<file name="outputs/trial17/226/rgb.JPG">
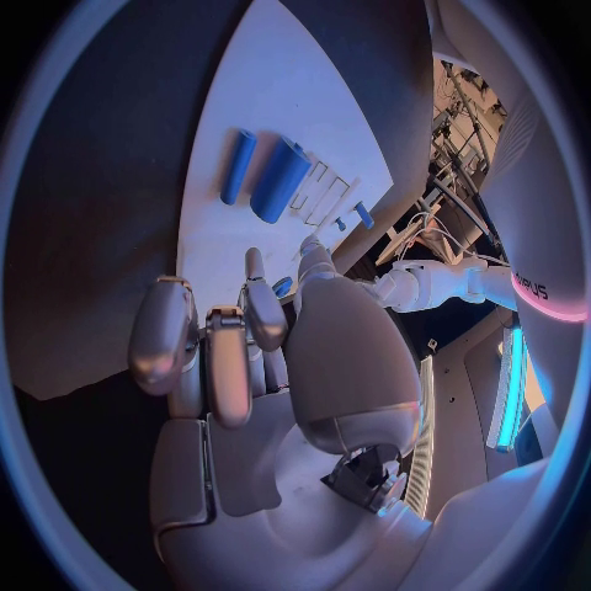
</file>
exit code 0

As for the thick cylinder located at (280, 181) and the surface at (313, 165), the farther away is the surface at (313, 165).
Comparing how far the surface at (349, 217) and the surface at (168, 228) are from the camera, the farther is the surface at (349, 217).
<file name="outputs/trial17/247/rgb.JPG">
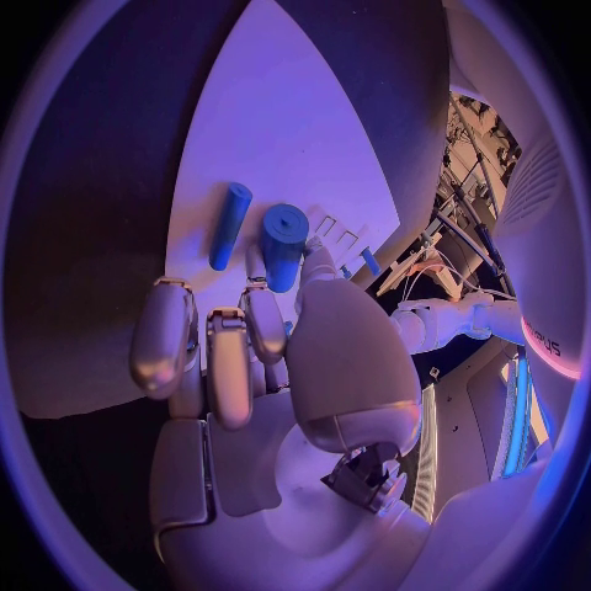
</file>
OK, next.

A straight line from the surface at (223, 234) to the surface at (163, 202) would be 0.040 m long.
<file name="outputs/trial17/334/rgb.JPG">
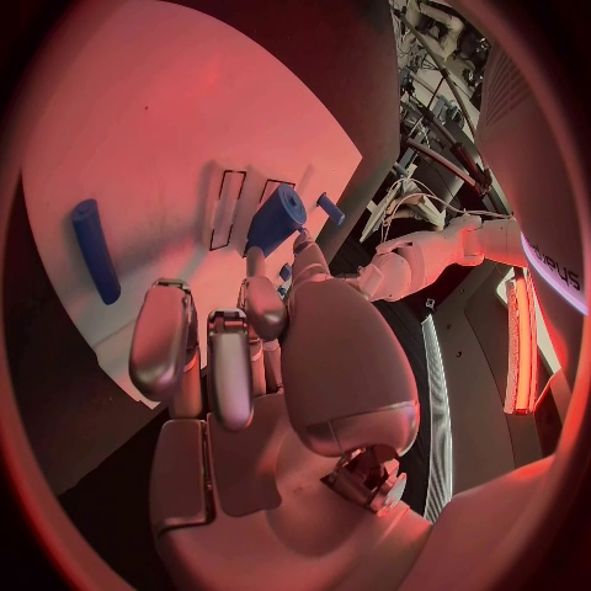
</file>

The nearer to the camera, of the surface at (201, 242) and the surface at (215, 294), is the surface at (201, 242).
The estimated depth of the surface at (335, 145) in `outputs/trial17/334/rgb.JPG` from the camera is 0.171 m.
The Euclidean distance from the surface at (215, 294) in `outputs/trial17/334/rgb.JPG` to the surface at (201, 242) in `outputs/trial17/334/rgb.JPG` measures 0.075 m.
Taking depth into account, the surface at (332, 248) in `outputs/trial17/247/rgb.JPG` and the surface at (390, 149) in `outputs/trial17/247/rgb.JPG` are 0.108 m apart.
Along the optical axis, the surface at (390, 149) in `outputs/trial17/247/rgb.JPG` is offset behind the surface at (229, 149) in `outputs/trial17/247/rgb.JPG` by 0.056 m.
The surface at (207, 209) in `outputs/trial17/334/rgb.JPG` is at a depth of 0.104 m.
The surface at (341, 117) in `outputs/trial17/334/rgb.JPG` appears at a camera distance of 0.142 m.
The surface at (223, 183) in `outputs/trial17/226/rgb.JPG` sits 0.122 m from the camera.
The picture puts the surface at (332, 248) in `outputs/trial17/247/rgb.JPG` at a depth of 0.176 m.
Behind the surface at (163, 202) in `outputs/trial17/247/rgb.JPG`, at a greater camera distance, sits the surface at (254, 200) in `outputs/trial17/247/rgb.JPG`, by 0.031 m.
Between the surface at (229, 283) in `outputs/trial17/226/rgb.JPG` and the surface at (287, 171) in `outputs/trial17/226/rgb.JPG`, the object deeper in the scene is the surface at (229, 283) in `outputs/trial17/226/rgb.JPG`.
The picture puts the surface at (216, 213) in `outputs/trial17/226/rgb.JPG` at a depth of 0.142 m.
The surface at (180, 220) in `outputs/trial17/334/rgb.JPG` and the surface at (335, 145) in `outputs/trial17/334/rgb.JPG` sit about 0.188 m from each other.
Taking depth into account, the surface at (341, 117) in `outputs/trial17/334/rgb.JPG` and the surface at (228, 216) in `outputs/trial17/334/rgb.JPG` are 0.157 m apart.
